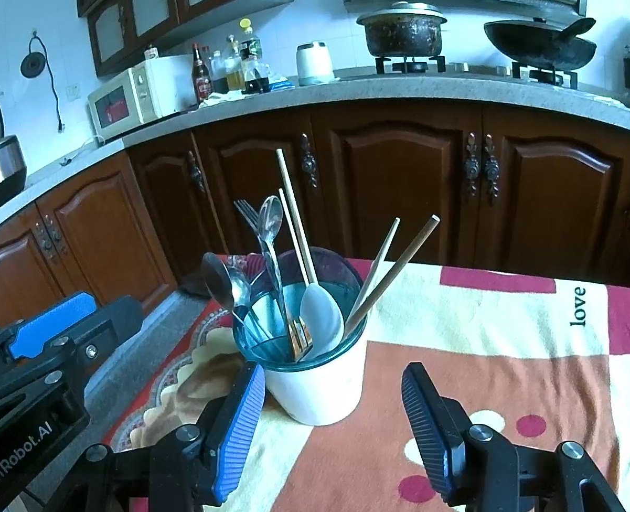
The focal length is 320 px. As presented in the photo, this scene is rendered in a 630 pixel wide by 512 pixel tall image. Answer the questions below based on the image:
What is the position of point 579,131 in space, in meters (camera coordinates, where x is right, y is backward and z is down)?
(0.547, -0.473, -0.283)

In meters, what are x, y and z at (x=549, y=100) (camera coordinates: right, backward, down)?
(0.457, -0.466, -0.327)

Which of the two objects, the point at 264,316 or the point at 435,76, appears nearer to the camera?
the point at 264,316

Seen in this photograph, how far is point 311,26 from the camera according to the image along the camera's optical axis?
42.56 inches

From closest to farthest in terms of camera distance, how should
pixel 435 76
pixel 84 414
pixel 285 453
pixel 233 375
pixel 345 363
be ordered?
pixel 84 414, pixel 345 363, pixel 285 453, pixel 233 375, pixel 435 76

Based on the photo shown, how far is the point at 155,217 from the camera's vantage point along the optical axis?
1.206 m

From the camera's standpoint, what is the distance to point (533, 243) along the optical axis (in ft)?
2.144

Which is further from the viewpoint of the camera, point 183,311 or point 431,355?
point 183,311

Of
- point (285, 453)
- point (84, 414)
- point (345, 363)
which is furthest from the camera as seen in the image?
point (285, 453)

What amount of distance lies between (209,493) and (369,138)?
2.453 ft

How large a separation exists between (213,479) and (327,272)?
0.257m

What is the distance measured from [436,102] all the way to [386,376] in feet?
1.836

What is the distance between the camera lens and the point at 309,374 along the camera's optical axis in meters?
0.235

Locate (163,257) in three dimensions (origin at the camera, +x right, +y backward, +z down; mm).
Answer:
(-664, -1312, -4)

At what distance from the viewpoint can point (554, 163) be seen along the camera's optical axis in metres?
0.541

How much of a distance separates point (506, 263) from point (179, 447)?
32.59 inches

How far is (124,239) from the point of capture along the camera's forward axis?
3.667ft

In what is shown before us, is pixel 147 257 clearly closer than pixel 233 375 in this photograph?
No

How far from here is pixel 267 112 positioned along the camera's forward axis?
0.773 m

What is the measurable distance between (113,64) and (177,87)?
1.530ft

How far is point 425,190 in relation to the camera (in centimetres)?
72.2

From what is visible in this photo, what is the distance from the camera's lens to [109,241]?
1057mm

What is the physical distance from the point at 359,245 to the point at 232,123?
19.44 inches
